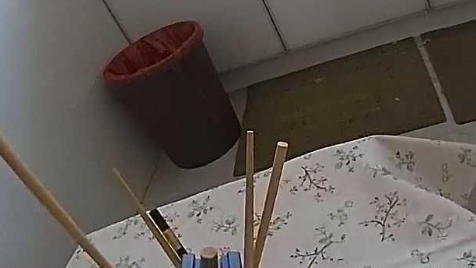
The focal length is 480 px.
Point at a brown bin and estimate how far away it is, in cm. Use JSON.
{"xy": [165, 79], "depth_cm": 103.9}
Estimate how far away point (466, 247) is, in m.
0.410
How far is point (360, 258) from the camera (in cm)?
46.6
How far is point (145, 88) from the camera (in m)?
1.055
